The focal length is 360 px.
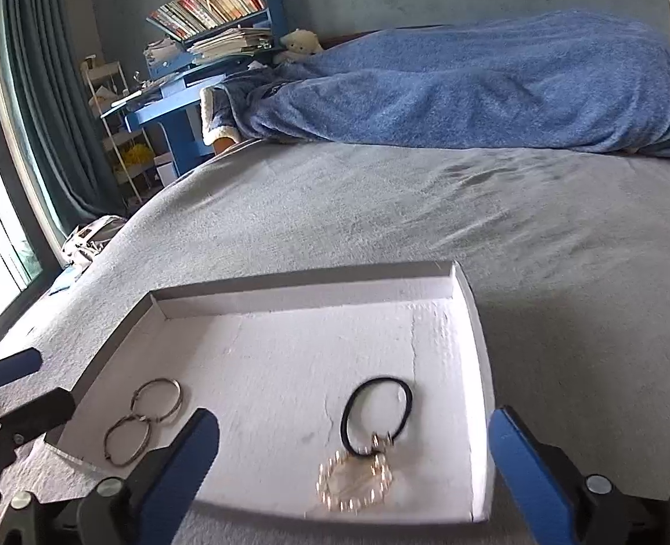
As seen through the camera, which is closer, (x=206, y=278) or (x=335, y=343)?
(x=335, y=343)

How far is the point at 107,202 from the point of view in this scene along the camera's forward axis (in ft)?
5.73

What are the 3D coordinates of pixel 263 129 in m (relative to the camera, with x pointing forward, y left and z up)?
(0.920, 0.198, 0.398)

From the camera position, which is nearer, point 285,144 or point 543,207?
point 543,207

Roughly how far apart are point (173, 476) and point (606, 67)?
3.253ft

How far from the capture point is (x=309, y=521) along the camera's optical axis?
123 millimetres

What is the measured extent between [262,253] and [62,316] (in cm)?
30.4

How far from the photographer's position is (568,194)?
426 millimetres

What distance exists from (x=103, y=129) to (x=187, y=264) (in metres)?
1.92

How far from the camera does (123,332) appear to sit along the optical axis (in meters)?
0.29

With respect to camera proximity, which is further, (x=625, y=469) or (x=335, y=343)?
(x=335, y=343)

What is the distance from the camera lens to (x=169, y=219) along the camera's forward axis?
59.4cm

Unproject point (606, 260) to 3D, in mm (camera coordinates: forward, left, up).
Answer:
(288, -275, 22)

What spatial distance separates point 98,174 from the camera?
1.70 metres

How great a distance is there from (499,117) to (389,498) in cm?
80.4

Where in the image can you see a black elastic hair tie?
(377, 415)

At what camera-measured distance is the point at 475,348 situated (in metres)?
0.19

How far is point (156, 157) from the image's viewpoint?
181.5 cm
